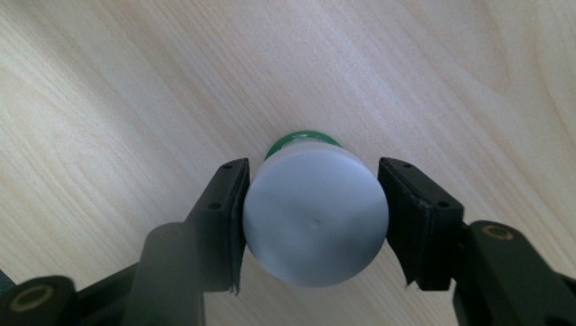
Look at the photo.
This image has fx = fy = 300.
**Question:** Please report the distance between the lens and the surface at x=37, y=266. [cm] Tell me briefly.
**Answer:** From where the picture was taken, the surface at x=37, y=266 is about 14.7 cm away.

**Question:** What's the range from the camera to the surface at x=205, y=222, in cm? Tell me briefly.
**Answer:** In camera coordinates, the surface at x=205, y=222 has a depth of 7.2 cm.

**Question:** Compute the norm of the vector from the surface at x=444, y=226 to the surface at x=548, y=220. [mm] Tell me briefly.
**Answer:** The distance from the surface at x=444, y=226 to the surface at x=548, y=220 is 111 mm.

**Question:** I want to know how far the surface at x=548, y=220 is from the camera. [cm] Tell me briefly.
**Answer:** The camera is separated from the surface at x=548, y=220 by 13.9 cm.

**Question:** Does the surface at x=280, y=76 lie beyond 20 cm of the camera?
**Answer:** no

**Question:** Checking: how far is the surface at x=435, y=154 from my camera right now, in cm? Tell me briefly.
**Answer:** The surface at x=435, y=154 has a depth from the camera of 13.4 cm.

